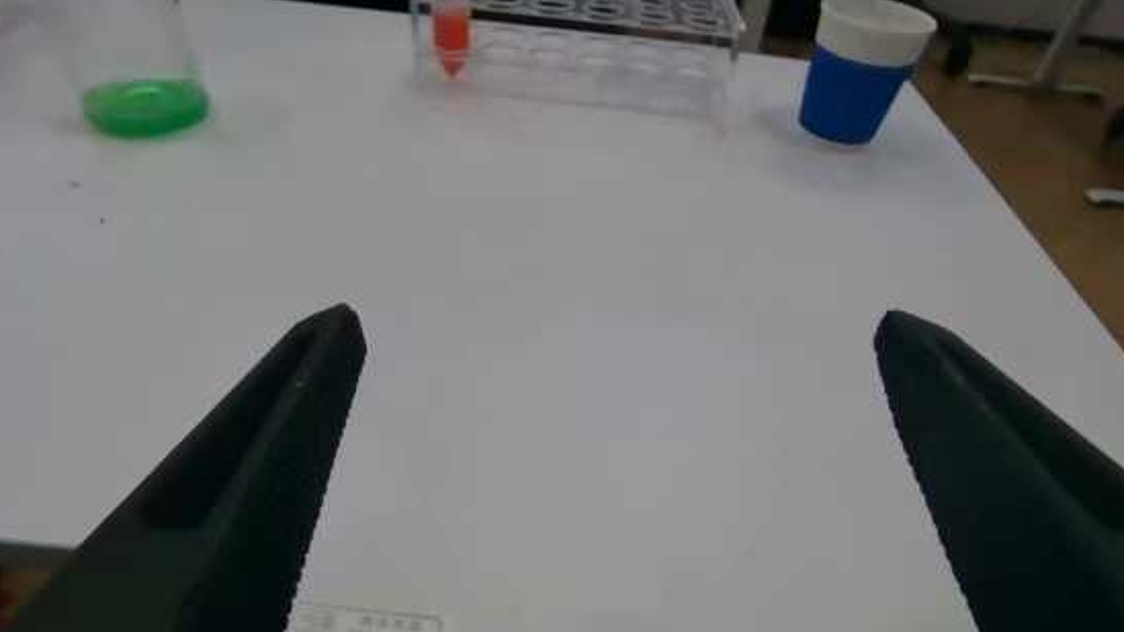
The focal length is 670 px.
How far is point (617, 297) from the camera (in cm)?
35.0
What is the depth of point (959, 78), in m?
2.673
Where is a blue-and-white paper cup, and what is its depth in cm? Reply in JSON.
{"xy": [873, 31], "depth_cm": 43.1}
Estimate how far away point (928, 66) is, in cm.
273.9
